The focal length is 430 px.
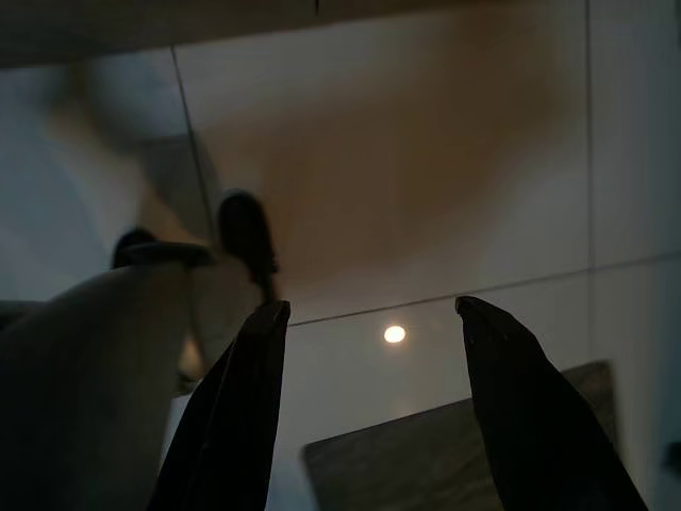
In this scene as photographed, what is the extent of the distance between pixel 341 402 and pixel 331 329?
12.4cm

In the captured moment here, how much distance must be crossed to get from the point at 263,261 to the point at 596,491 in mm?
553

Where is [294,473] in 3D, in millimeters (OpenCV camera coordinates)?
(-74, 367, 692)

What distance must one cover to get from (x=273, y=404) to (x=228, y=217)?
52.5cm

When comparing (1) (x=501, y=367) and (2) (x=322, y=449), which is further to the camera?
(2) (x=322, y=449)

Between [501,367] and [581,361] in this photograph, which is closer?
[501,367]

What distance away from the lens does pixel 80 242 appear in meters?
0.57

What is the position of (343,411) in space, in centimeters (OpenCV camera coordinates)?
(0.5, 26.3, 68.2)

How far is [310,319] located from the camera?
25.47 inches

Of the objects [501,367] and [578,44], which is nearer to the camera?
[501,367]

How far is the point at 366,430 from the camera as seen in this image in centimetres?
69.4

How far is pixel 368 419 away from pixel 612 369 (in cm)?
43.2

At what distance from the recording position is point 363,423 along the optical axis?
2.266 feet

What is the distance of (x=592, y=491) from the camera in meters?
0.06

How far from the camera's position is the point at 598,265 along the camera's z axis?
701 millimetres

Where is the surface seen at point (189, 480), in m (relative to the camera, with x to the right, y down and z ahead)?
(-0.022, 0.034, 0.062)

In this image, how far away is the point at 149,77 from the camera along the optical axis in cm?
55.3

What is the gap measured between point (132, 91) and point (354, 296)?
1.345ft

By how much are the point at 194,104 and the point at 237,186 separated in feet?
0.39

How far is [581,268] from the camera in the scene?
69.6cm

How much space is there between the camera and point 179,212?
23.10 inches
